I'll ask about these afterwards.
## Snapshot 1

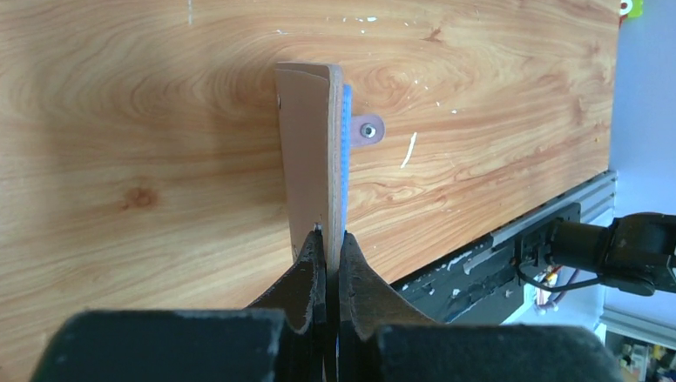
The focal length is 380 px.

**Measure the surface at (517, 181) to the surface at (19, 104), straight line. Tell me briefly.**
Around 18.1 inches, point to point.

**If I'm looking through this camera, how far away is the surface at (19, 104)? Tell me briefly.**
Roughly 6.1 inches.

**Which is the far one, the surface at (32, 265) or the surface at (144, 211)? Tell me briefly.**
Farther: the surface at (144, 211)

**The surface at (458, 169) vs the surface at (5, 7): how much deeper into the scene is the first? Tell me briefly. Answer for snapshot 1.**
Close to 8.6 inches.

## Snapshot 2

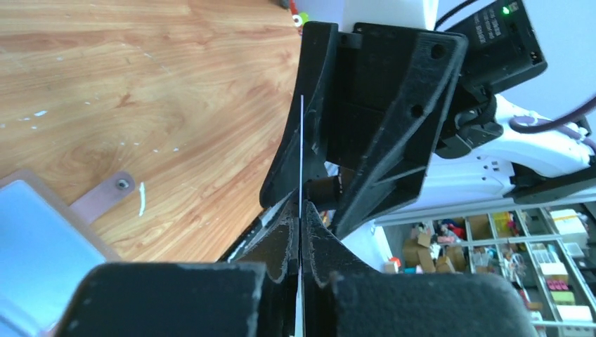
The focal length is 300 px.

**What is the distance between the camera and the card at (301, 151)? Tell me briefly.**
About 7.2 inches.

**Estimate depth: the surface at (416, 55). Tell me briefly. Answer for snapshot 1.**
The depth is 12.2 inches.

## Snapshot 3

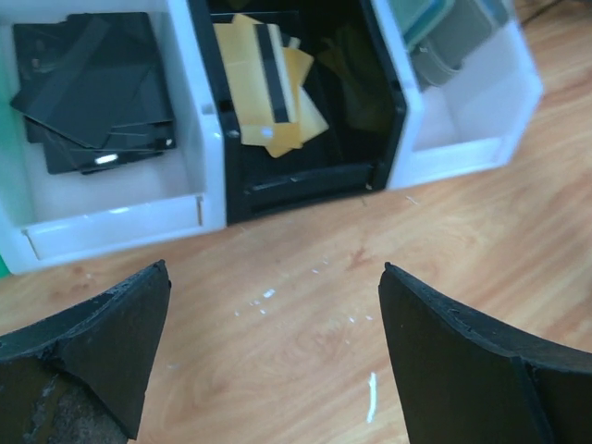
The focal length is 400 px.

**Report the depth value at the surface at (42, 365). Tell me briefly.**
The surface at (42, 365) sits about 2.6 inches away.

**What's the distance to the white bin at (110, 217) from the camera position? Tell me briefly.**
I'd estimate 8.3 inches.

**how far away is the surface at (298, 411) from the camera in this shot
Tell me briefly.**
Maybe 10.6 inches.

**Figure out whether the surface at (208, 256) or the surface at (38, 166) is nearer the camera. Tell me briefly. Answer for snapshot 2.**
The surface at (38, 166), it seems.

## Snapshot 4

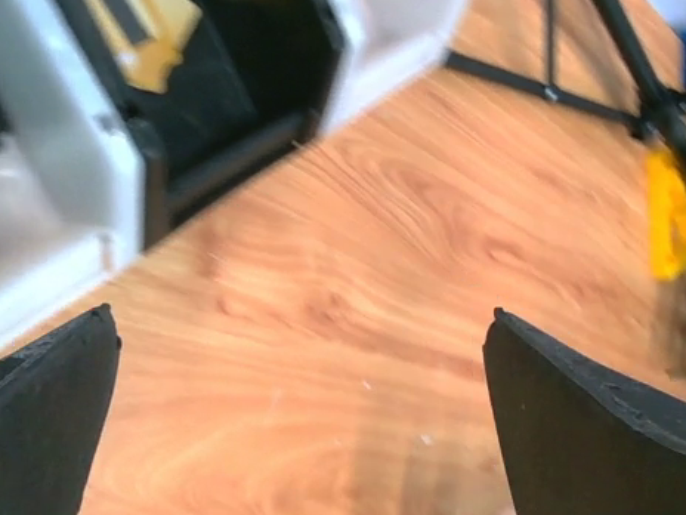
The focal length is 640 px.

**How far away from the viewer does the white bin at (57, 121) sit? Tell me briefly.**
Roughly 9.0 inches from the viewpoint.

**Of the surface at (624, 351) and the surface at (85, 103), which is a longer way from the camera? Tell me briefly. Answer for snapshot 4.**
The surface at (624, 351) is the farther one.

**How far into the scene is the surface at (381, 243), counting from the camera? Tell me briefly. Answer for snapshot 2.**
The surface at (381, 243) sits about 36.1 inches away.

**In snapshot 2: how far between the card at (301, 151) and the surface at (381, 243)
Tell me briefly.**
approx 31.7 inches

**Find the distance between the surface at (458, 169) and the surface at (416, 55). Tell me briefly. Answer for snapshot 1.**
Roughly 4.7 inches in a straight line.

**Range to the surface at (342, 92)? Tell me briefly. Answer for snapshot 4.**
The depth is 12.6 inches.

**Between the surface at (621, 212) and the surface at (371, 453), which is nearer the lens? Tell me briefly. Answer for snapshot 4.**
Looks like the surface at (371, 453).

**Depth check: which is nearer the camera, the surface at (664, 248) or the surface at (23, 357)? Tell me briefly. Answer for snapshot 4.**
That would be the surface at (23, 357).

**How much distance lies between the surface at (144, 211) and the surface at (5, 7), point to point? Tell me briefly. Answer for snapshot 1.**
About 3.9 inches apart.

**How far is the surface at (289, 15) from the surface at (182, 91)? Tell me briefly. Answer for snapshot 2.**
16.5 inches

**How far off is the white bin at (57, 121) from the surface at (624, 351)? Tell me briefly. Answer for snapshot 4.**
I get 22.2 inches.

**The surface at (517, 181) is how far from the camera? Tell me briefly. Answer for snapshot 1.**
Roughly 17.8 inches from the viewpoint.

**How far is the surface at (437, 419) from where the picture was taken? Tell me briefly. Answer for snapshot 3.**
The camera is 3.9 inches from the surface at (437, 419).

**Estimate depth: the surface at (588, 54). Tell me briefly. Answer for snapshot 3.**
It's 17.8 inches away.

